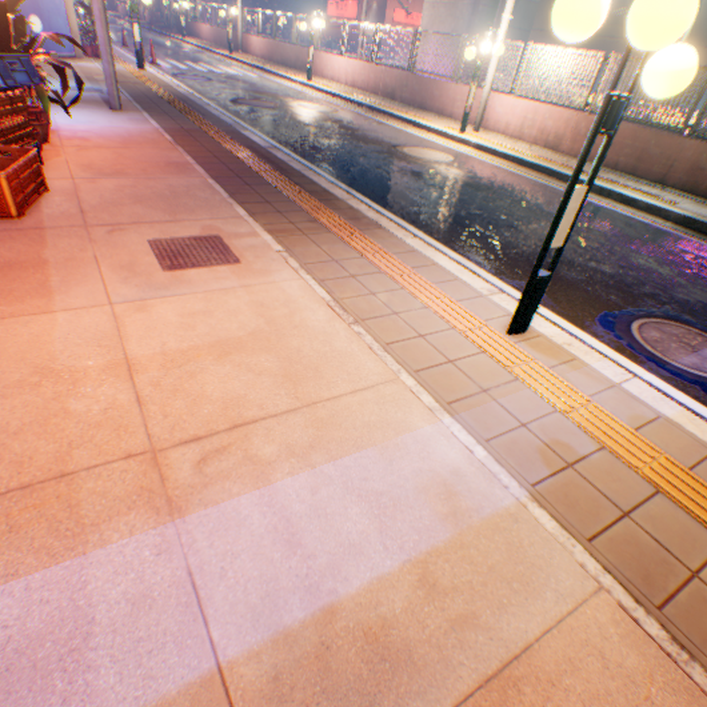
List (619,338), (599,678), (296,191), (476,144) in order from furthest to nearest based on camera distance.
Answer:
(476,144) > (296,191) > (619,338) > (599,678)

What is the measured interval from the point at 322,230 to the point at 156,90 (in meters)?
9.64

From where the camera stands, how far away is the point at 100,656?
4.56ft

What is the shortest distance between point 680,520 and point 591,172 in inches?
85.4

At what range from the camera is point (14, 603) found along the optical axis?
148cm

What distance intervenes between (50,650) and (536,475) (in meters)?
2.22

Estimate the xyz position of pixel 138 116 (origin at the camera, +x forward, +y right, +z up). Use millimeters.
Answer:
(8353, -4138, 4540)

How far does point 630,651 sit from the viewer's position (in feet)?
5.32

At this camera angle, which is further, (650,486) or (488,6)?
(488,6)

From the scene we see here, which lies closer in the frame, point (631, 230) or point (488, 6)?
point (631, 230)

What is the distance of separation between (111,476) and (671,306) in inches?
228

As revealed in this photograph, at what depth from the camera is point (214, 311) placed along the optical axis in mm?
3178

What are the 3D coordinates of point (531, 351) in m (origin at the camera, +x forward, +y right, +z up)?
(3.32, 1.39, 0.01)

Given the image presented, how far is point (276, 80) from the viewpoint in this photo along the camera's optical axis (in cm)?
1974

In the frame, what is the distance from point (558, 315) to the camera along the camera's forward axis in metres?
4.37

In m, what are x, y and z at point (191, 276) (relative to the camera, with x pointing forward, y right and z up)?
(3.56, -1.34, 0.63)

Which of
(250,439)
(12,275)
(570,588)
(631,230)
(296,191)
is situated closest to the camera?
(570,588)

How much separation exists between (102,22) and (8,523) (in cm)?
923

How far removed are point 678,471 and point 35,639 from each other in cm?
315

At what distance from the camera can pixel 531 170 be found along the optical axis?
1035 cm

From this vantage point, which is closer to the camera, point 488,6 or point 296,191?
point 296,191

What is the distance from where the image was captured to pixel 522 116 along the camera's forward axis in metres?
12.4

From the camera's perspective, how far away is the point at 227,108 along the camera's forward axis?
464 inches
